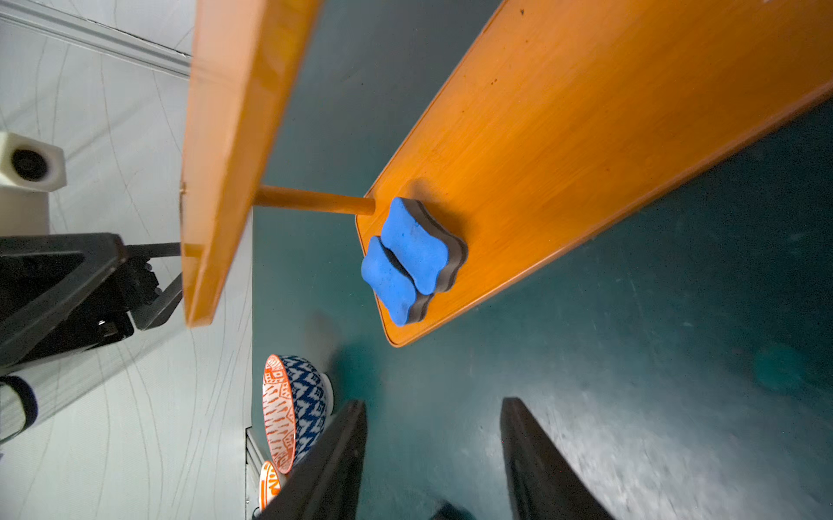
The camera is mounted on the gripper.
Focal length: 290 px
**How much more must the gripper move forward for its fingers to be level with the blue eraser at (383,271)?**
129 mm

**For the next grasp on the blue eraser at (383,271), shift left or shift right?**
Left

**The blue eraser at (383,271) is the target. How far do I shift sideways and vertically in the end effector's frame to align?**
Left 35 mm, down 20 mm

